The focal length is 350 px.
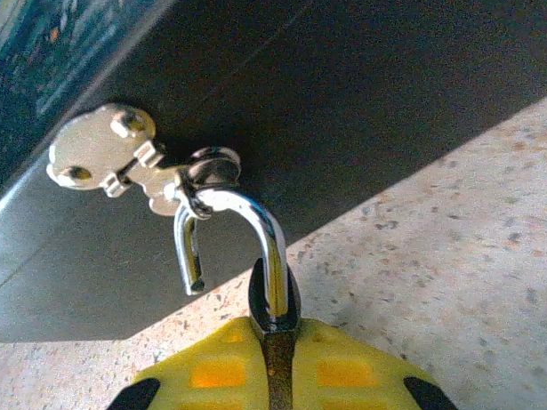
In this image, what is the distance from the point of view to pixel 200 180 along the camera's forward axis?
74mm

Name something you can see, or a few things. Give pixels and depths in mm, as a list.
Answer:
- single silvery hasp (96, 155): 62 mm

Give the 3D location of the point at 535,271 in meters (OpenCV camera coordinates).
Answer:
(0.063, 0.016, 0.082)

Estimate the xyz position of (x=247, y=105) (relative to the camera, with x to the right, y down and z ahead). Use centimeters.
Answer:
(-0.5, -1.8, 6.5)

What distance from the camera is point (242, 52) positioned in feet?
0.182

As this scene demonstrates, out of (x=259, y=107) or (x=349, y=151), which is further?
(x=349, y=151)

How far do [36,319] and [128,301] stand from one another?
0.098 ft

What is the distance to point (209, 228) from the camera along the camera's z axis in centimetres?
9.9

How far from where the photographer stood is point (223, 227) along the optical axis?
3.99 inches

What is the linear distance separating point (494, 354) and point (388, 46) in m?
0.075

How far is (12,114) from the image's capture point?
0.073m

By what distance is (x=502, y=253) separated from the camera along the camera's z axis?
0.087 meters

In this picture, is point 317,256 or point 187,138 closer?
point 187,138

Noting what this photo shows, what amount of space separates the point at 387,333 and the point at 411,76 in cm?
6.8

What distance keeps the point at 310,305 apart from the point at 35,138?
0.088 meters

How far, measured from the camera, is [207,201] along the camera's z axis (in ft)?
0.241

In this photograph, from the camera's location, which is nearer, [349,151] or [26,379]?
[349,151]

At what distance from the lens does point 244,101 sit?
64 millimetres
